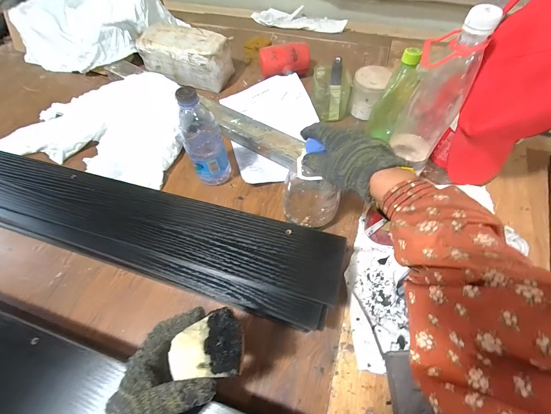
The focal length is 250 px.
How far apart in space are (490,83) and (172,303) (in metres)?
0.55

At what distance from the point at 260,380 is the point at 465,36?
0.50 meters

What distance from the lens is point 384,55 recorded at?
73.5cm

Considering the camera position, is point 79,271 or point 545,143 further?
point 545,143

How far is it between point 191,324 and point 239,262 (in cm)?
10.4

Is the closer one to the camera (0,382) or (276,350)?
(276,350)

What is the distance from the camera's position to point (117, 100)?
56.4cm

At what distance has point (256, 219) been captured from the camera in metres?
0.38

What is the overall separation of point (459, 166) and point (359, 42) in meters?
0.55

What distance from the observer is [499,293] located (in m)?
0.17

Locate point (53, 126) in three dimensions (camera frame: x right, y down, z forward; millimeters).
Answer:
(-494, -179, 567)

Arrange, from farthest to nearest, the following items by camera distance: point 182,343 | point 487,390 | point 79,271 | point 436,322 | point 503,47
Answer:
point 79,271 → point 503,47 → point 182,343 → point 436,322 → point 487,390

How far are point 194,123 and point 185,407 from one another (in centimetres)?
35.8

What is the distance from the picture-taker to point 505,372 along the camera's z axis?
0.17 meters

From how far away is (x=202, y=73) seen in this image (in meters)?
0.62

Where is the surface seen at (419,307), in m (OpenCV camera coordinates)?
(0.130, 0.091, 0.229)

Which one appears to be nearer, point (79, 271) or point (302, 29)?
point (79, 271)

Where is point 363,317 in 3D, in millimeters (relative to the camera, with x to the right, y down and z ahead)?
(127, 160, 367)

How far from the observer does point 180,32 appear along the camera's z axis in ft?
2.01

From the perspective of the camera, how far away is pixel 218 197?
19.88 inches

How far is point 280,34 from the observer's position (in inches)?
31.30

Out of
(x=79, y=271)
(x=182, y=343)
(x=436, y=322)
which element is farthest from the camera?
(x=79, y=271)

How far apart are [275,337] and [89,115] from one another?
23.39 inches
